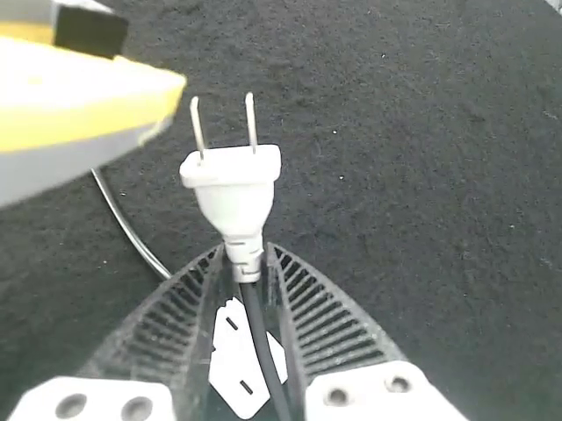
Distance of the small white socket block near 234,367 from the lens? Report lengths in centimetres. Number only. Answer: 17.0
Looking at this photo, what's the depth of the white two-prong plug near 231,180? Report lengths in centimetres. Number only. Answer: 10.4
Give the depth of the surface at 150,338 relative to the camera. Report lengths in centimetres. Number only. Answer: 8.5
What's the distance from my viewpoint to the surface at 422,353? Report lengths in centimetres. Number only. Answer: 19.9
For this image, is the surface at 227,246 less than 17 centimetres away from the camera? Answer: Yes
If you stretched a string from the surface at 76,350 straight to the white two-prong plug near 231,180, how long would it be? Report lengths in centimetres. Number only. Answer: 11.7
